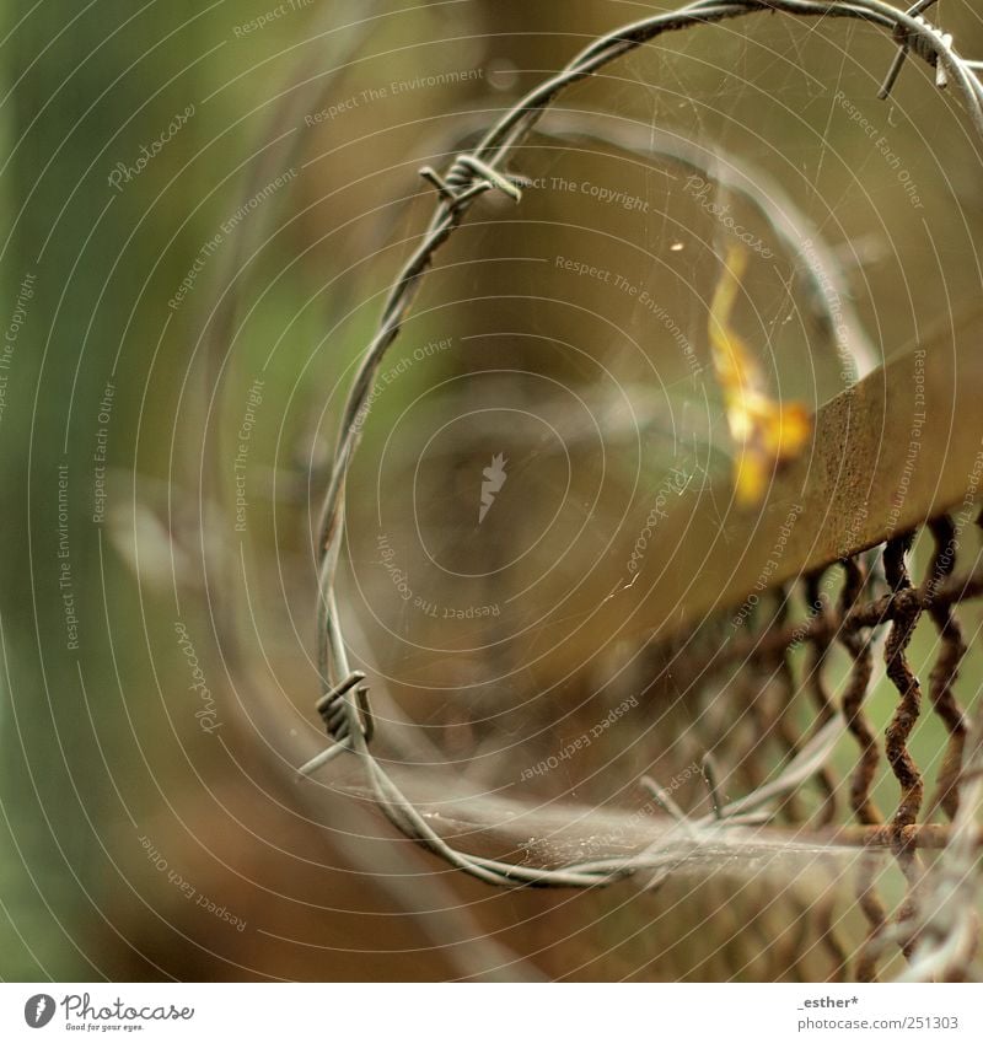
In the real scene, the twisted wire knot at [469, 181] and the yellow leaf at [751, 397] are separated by 96 millimeters, point to point.
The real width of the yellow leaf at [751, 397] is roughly 21 millimeters.
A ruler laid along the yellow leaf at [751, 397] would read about 69 millimeters.
